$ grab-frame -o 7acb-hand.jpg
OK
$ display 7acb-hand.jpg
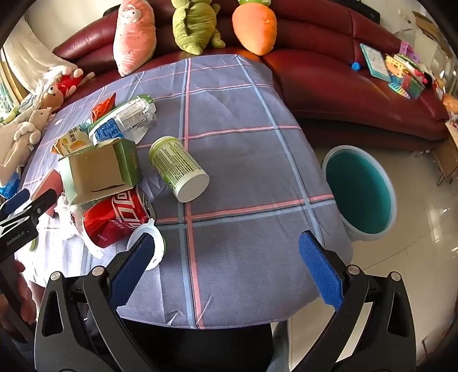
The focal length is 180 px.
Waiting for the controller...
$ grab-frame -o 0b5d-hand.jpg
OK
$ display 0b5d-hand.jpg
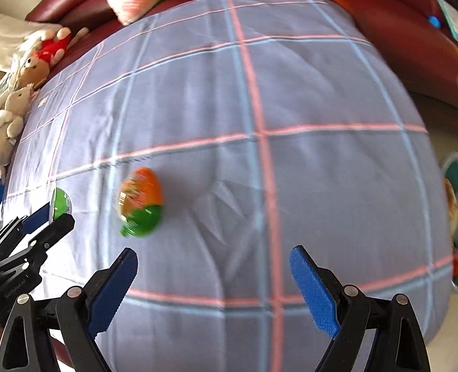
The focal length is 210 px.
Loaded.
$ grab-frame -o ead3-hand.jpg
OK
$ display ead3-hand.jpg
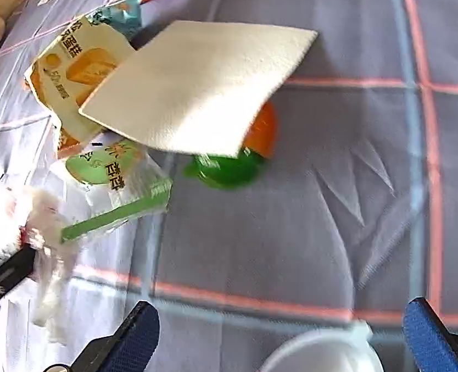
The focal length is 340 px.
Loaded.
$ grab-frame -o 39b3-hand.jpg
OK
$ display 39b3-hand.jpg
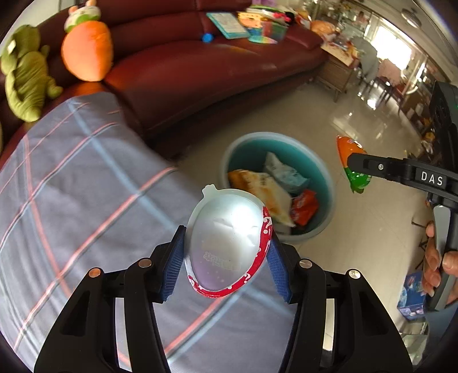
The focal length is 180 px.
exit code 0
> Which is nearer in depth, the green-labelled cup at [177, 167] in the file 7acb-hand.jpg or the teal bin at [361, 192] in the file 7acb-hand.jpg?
green-labelled cup
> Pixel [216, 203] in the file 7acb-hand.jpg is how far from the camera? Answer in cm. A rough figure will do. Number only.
23
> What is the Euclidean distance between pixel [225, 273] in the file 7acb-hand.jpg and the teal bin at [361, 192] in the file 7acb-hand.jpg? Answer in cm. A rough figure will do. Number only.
44
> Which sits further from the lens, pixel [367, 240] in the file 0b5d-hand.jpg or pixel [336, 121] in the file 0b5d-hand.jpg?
pixel [336, 121] in the file 0b5d-hand.jpg
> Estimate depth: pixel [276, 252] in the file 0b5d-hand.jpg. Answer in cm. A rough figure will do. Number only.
15
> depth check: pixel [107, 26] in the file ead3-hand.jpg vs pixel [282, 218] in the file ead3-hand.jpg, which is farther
pixel [107, 26] in the file ead3-hand.jpg
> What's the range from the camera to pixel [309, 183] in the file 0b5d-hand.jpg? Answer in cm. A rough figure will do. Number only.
16
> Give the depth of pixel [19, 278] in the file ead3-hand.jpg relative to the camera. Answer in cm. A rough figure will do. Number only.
17
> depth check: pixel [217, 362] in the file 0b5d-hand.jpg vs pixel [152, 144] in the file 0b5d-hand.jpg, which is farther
pixel [152, 144] in the file 0b5d-hand.jpg
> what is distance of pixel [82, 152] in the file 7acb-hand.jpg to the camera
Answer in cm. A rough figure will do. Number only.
14
